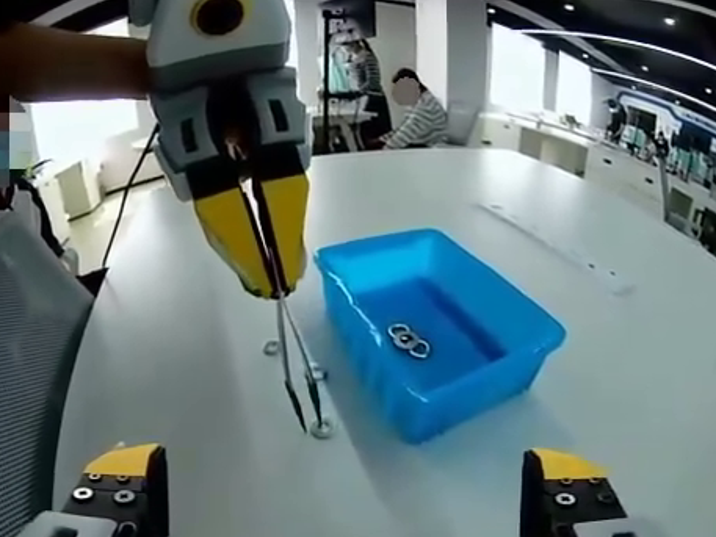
How far into the scene is the spot at pixel (484, 396), counting from the camera, in cm? Answer in a sentence.
Answer: That's 17.3cm.
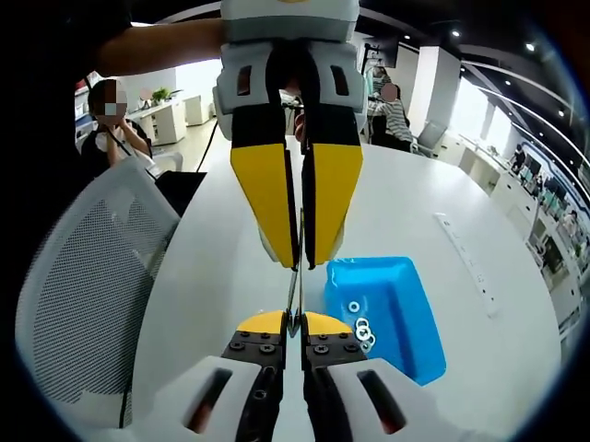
How far into the scene is the container at pixel (406, 344), counting from the camera, in cm? Answer in a sentence.
Answer: That's 18.6cm.
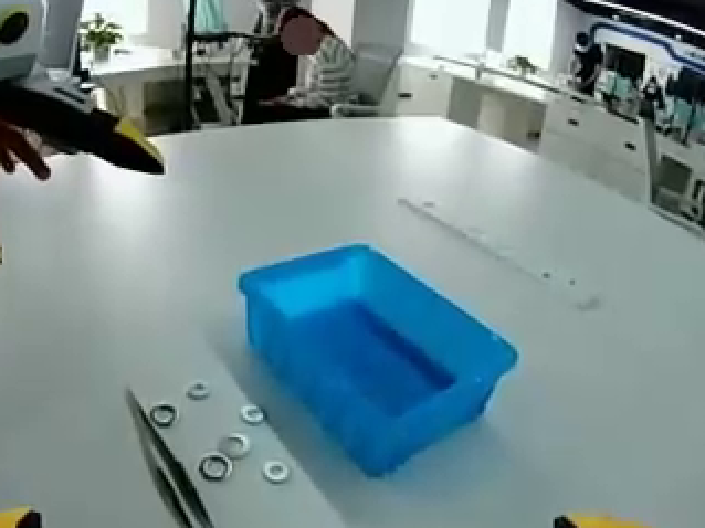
How far into the scene is the washers at pixel (235, 445), counting from the camera, in cm? Answer in a sentence.
Answer: That's 25.7cm.
